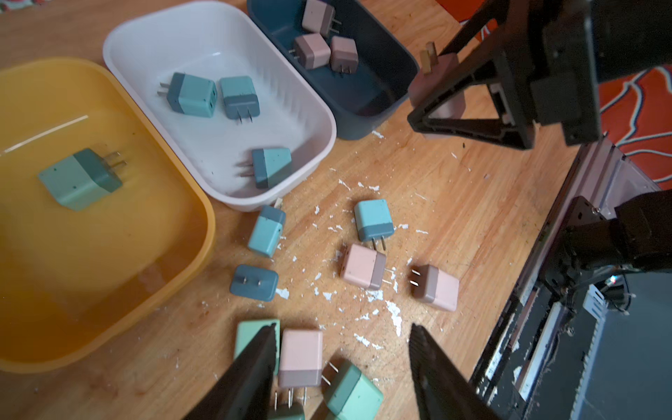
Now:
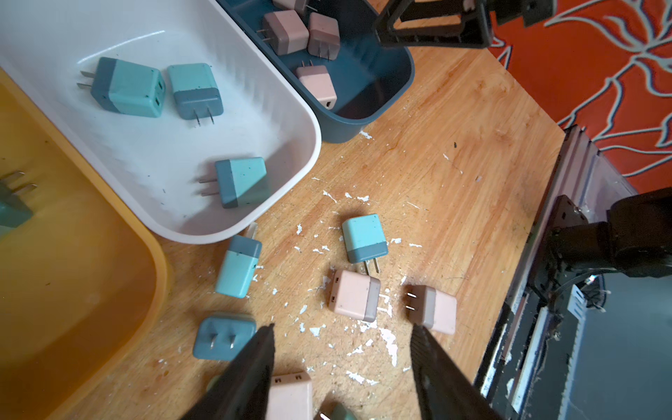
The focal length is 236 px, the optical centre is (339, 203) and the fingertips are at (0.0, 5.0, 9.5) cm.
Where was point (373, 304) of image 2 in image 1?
[379, 274]
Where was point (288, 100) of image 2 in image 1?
[311, 101]
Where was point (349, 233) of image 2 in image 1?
[359, 213]
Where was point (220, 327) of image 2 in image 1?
[250, 272]
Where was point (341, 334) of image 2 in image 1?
[350, 301]
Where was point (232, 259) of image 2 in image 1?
[262, 223]
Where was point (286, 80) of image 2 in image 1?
[309, 85]
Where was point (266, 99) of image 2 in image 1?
[294, 102]
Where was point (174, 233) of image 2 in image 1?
[221, 195]
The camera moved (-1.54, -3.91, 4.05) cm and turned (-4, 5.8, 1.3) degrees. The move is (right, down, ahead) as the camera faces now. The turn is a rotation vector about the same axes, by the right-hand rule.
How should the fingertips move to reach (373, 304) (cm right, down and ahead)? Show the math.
Match in image 1: (379, 274)
Lens distortion: small
With the camera's turn undone = (379, 274) rotated by (4, -5.8, -1.3) degrees = (356, 255)
Disparity in y = 255 − 304 = -49 px
Pixels from centre = 255 − 203 = 52 px
Depth = (focal length × move down − pixels from centre × move ahead) / disparity = (236 × (-3.91) − 52 × 4.05) / (-49) = (-922.76 − 210.6) / (-49) = -1133.36 / (-49) = 23.1 cm
Right of the camera ≈ 3.3 cm
Down from the camera ≈ 9.3 cm
Offset = (right, down, depth) − fingertips = (3.3, 9.3, 23.1) − (0.0, 5.0, 9.5) = (3.3, 4.3, 13.6) cm
Would closing now pinch that exact spot? no
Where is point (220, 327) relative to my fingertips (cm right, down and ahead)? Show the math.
Match in image 1: (250, 272)
Lens distortion: small
With the camera's turn undone = (250, 272) rotated by (4, -5.8, -1.3) degrees = (225, 259)
Disparity in y = 259 − 327 = -68 px
Pixels from centre = 259 − 203 = 56 px
Depth = (focal length × move down − pixels from centre × move ahead) / disparity = (236 × (-3.91) − 56 × 4.05) / (-68) = (-922.76 − 226.8) / (-68) = -1149.56 / (-68) = 16.9 cm
Right of the camera ≈ -8.6 cm
Down from the camera ≈ 8.4 cm
Offset = (right, down, depth) − fingertips = (-8.6, 8.4, 16.9) − (0.0, 5.0, 9.5) = (-8.6, 3.4, 7.4) cm
Would closing now pinch that exact spot? no
